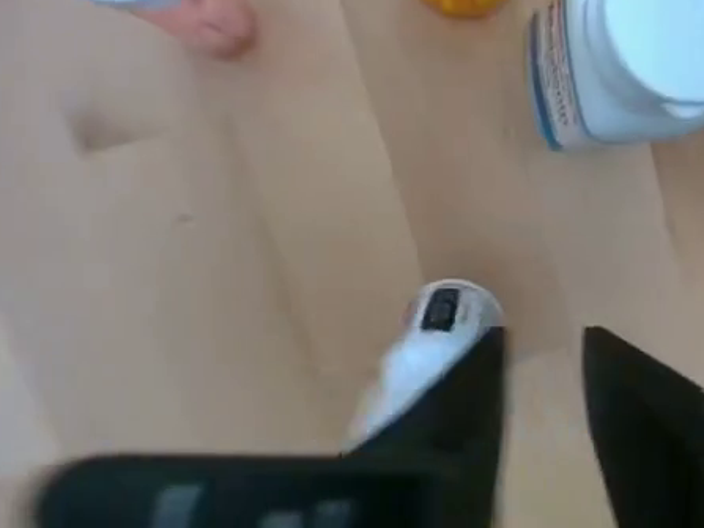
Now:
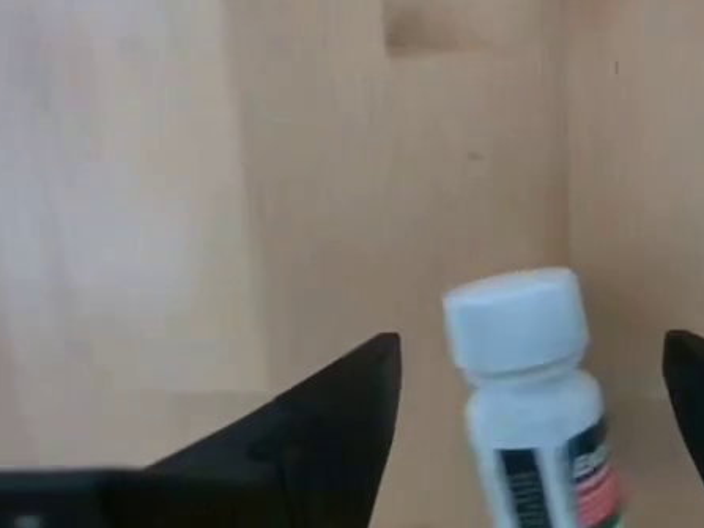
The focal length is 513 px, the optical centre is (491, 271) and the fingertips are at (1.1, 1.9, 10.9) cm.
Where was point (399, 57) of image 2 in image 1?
[93, 152]
